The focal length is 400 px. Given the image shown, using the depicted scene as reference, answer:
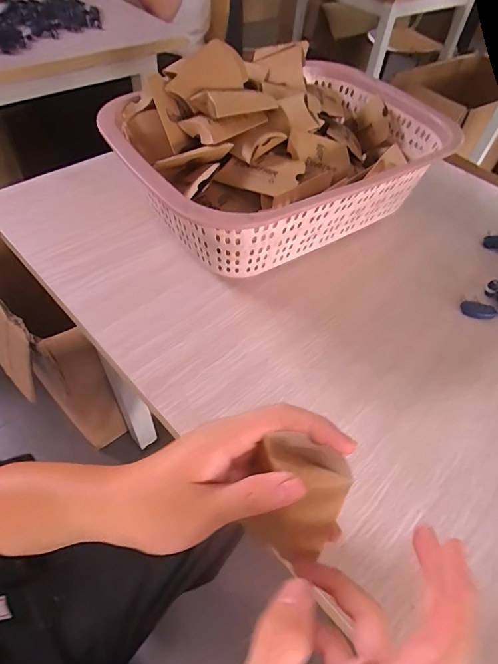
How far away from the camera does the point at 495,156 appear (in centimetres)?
176.1

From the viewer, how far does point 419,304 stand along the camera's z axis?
0.431 m

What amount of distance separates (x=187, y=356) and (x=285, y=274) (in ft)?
0.491

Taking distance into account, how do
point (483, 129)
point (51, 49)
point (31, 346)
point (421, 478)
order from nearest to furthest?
1. point (421, 478)
2. point (31, 346)
3. point (51, 49)
4. point (483, 129)

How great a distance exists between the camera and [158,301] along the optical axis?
0.410 meters

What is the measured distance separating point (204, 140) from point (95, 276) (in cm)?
18.4

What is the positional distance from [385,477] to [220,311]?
215 mm

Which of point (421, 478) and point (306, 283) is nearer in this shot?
point (421, 478)

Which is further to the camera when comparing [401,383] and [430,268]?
[430,268]

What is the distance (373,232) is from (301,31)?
7.958ft

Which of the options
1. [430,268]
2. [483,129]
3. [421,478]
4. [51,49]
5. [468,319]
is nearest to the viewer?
[421,478]

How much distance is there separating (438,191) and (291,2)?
88.74 inches

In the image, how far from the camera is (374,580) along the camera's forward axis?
268 mm

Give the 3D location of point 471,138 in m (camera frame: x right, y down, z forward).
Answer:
(0.795, -0.695, 1.421)

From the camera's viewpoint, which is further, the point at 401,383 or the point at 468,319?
the point at 468,319

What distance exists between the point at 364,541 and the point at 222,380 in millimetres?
168

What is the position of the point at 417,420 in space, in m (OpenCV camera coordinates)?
(0.147, 0.077, 0.346)

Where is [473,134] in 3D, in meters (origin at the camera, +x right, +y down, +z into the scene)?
(0.795, -0.700, 1.407)

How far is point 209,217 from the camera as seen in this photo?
332 mm

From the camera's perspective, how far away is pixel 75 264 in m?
0.434

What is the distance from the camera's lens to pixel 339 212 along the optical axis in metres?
0.417

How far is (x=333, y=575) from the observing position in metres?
0.229

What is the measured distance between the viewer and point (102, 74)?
941mm
